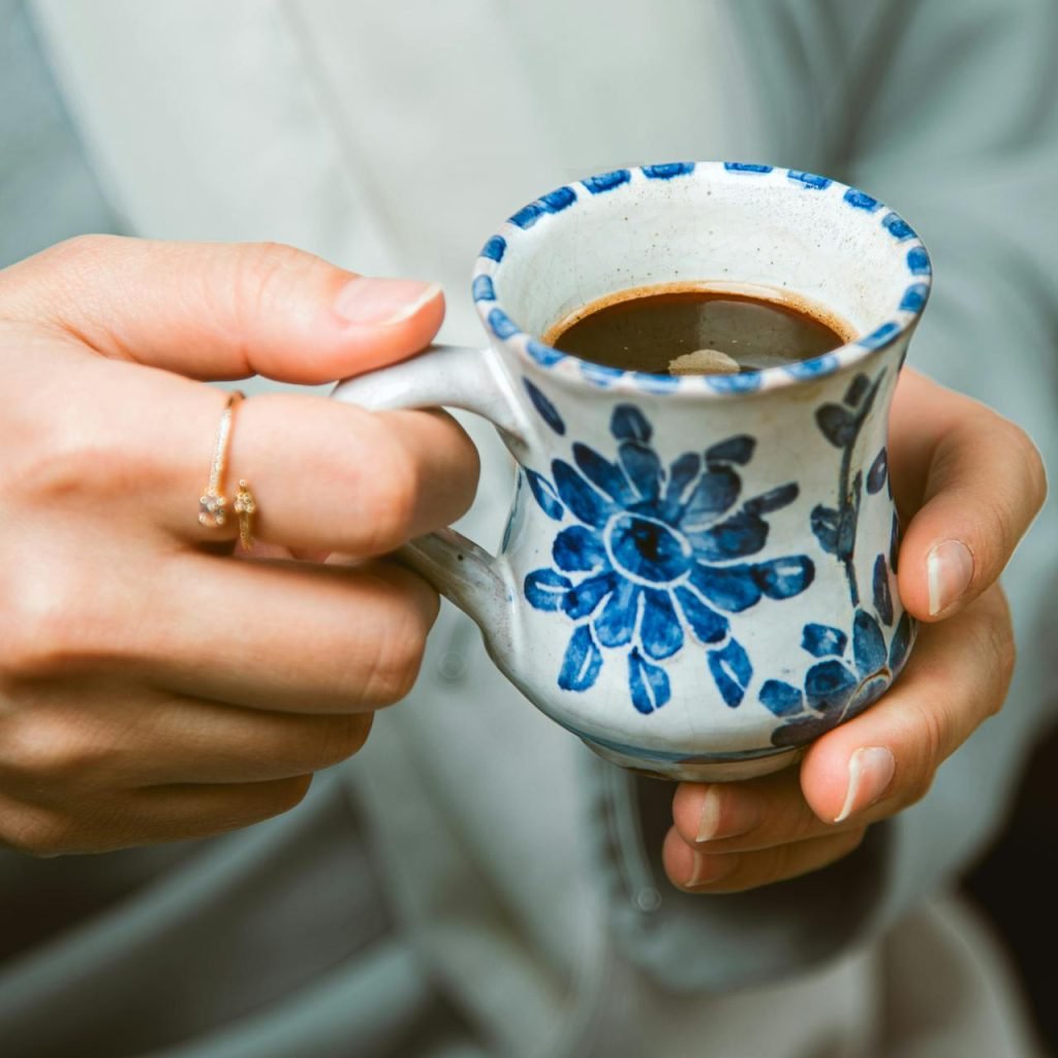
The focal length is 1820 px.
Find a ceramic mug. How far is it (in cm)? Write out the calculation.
Position in the image: (687, 479)
Opposite edges: (687, 166), (687, 776)
Apparent size = 776 − 166 = 610 px
Actual size ≈ 8.6 cm
Depth = focal length × actual size / apparent size = 1820 × 8.6 / 610 = 25.7 cm
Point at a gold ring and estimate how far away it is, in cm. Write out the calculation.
Position in the image: (216, 485)
Opposite edges: (228, 394), (248, 550)
Apparent size = √((248 − 228)² + (550 − 394)²) = 157 px
Actual size ≈ 2.2 cm
Depth = focal length × actual size / apparent size = 1820 × 2.2 / 157 = 25.5 cm
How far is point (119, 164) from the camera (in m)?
0.37
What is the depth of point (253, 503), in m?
0.25
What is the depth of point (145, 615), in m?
0.26
